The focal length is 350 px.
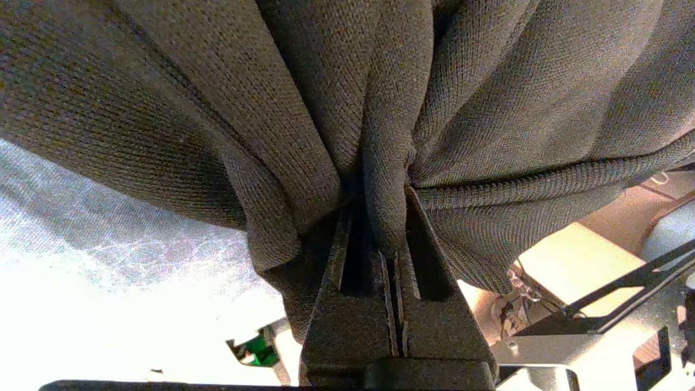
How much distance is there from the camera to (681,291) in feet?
1.039

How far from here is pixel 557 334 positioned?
296 millimetres

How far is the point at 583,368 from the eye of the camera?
0.896ft

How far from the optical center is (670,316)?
1.032 ft

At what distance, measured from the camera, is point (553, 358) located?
0.904ft

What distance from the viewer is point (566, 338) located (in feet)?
0.950

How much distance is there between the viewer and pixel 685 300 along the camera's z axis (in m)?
0.320

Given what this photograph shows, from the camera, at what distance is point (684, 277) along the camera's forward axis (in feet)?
1.035

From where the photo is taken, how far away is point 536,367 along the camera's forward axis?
0.274 meters
